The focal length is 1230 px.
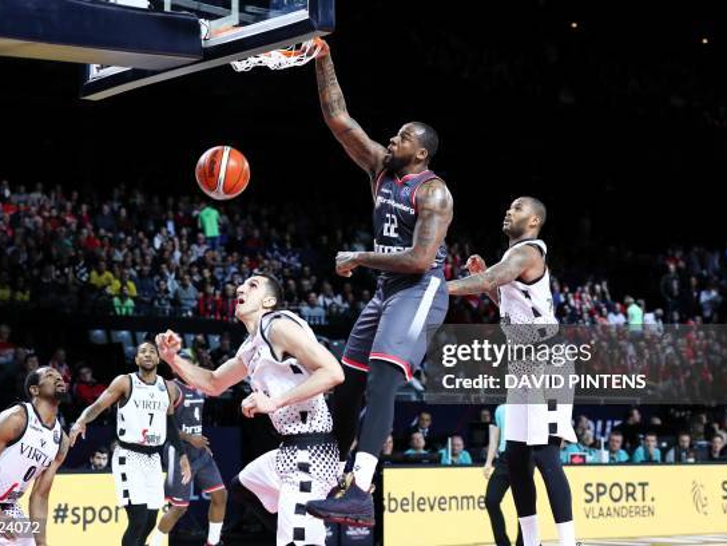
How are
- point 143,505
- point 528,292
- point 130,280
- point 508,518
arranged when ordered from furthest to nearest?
point 130,280
point 508,518
point 143,505
point 528,292

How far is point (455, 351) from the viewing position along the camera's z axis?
20.0 meters

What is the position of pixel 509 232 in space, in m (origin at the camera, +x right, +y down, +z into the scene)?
(0.96, -0.27, 8.05)

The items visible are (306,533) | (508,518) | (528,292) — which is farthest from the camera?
(508,518)

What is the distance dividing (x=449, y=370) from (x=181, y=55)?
42.6ft

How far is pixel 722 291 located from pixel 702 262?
1.71 meters

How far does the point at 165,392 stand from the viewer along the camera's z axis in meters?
12.6

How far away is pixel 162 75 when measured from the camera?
731 centimetres

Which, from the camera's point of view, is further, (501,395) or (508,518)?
(501,395)

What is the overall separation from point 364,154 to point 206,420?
9.59m

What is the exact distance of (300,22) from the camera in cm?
666

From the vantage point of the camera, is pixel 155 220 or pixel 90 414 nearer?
pixel 90 414

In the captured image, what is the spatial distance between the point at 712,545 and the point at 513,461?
761cm

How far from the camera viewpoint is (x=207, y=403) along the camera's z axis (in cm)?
1586

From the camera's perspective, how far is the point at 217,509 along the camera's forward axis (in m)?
13.2

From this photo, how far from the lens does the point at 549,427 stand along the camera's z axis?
7823 millimetres

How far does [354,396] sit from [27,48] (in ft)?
8.77

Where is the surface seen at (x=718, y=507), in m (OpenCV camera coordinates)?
(4.86, 3.21, 16.92)

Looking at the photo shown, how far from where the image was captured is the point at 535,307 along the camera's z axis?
7.99m

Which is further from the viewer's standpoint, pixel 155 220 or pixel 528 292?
pixel 155 220

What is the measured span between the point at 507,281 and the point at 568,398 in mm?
1002

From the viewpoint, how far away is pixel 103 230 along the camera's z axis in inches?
776

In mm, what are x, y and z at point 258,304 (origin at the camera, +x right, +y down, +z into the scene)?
(-549, 164, 6445)
